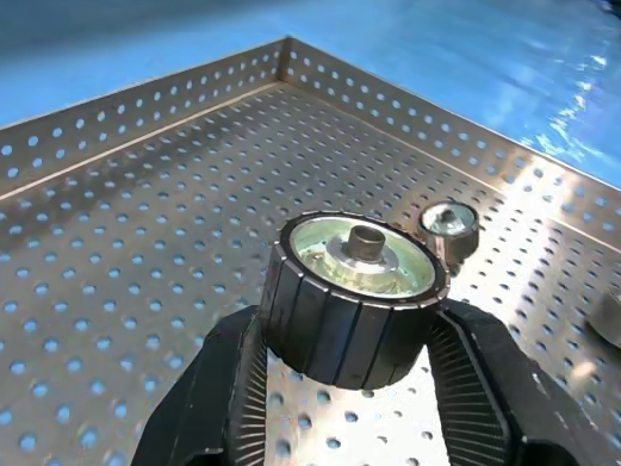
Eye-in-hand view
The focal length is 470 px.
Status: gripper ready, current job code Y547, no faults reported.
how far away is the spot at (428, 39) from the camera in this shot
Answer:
59.7 cm
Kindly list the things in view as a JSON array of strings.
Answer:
["perforated metal tray", "black ribbed cylindrical part with a pale green top", "small metallic cylindrical object", "partly visible grey object at the right edge", "black gripper fingers", "blue background surface"]
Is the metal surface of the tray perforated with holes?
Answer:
Yes, the metal surface of the tray is perforated with holes.
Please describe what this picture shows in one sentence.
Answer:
A black two-fingered gripper is positioned around a dark, ribbed cylindrical part with a pale green top face, above a perforated metal tray set against a blue background.
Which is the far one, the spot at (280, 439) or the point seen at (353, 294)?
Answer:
the spot at (280, 439)
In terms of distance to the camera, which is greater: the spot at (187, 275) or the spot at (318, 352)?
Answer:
the spot at (187, 275)
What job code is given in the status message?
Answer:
The job code given is Y547.
